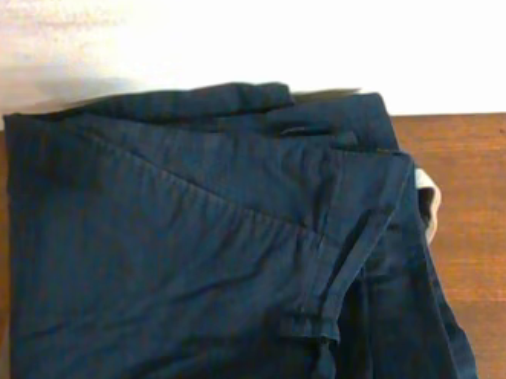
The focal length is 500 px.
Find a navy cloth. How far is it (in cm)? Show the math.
Pixel: (243, 369)
Edge pixels: (11, 306), (442, 295)
Span in the image = √((442 - 11)² + (306 - 295)²) = 431 px
Real span ≈ 25.4 cm
Distance = focal length × real span / span in the image = 500 × 25.4 / 431 = 29.5 cm
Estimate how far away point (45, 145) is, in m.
0.319
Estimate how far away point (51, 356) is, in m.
0.290
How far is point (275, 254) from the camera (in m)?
0.303
